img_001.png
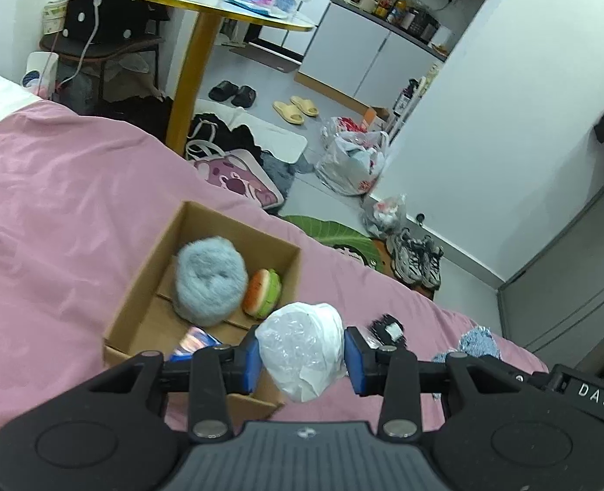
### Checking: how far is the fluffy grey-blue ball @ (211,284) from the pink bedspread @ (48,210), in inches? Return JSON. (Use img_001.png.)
{"result_in": 10.9}

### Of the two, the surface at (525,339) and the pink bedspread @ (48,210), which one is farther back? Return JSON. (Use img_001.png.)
{"result": "surface at (525,339)"}

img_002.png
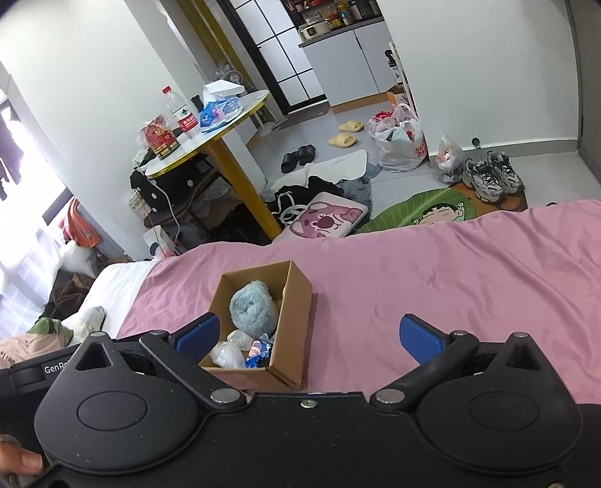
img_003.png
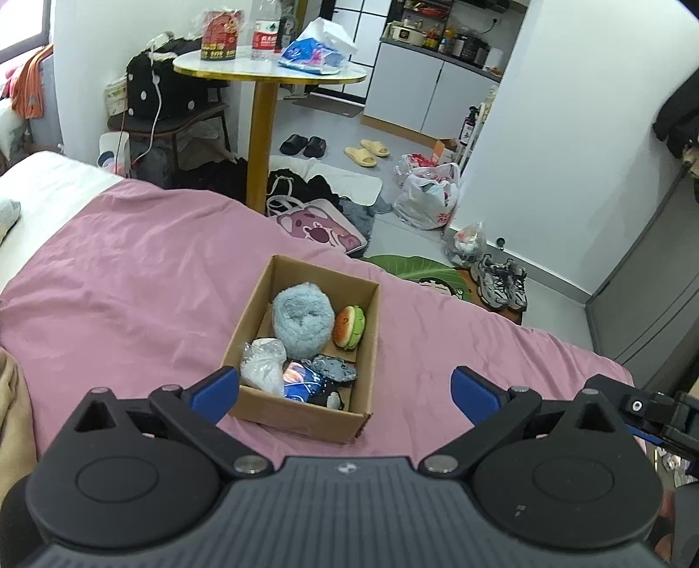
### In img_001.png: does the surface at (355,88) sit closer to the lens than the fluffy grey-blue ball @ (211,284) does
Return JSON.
{"result": false}

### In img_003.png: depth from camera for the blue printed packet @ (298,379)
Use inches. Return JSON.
{"result_in": 14.4}

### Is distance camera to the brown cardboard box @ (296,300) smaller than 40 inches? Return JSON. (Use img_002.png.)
{"result": true}

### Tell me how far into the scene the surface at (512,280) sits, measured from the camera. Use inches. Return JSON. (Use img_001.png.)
{"result_in": 56.5}

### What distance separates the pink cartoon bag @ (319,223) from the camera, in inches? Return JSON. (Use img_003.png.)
{"result_in": 46.4}

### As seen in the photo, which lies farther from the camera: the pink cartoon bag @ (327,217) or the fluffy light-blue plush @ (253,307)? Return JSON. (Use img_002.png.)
{"result": "pink cartoon bag"}

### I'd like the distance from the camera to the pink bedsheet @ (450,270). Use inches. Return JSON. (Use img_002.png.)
{"result_in": 15.6}

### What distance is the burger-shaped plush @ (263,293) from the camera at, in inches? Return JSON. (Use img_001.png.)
{"result_in": 14.1}

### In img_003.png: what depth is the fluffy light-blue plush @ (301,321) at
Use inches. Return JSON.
{"result_in": 15.4}

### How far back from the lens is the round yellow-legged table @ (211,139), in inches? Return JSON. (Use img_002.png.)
{"result_in": 28.2}

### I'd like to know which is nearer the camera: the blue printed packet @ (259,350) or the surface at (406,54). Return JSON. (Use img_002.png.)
{"result": "blue printed packet @ (259,350)"}

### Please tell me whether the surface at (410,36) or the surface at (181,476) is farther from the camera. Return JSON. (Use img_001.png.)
{"result": "surface at (410,36)"}

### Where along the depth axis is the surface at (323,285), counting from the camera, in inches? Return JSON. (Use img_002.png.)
{"result_in": 19.5}

